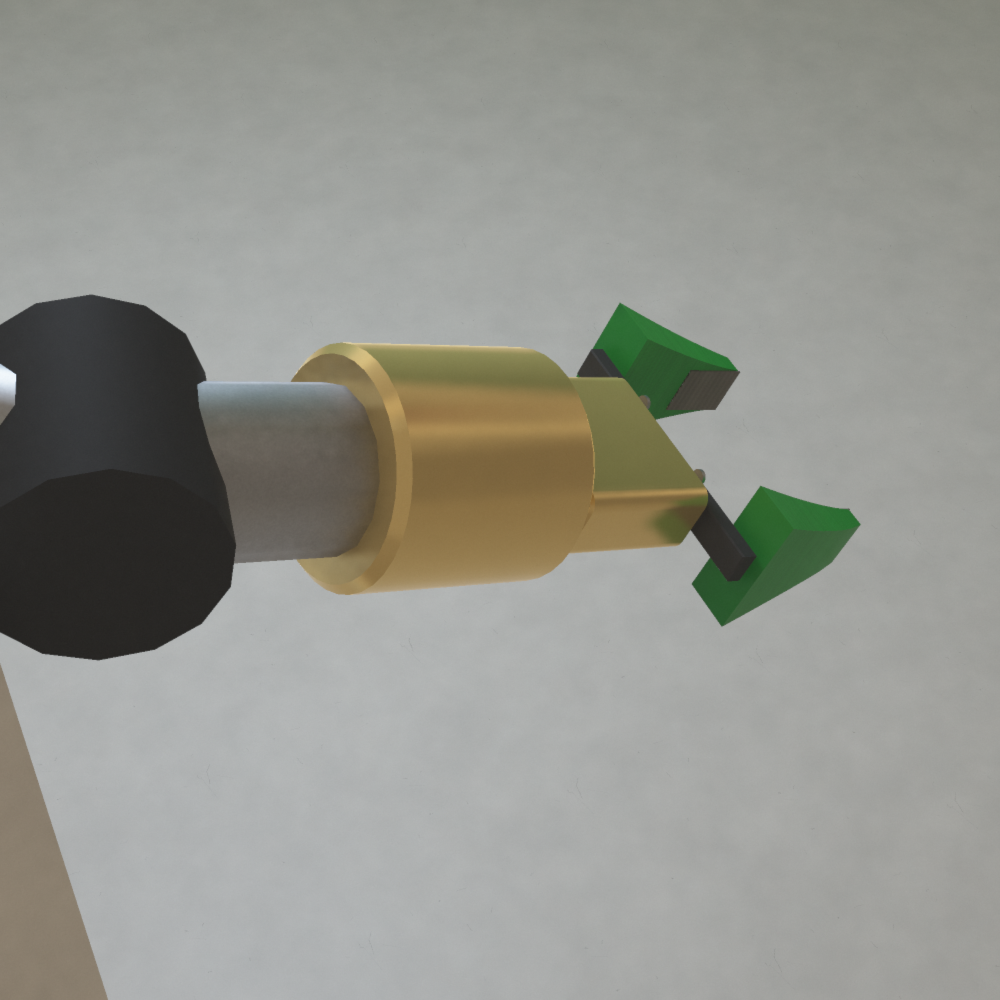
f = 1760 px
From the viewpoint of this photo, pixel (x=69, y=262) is 202.7 centimetres away.
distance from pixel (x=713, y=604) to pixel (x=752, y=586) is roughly 1.7 centimetres
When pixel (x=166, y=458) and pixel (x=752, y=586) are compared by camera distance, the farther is pixel (x=752, y=586).
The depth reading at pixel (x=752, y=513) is 53.8 centimetres.
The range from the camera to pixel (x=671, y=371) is 59.2 centimetres.
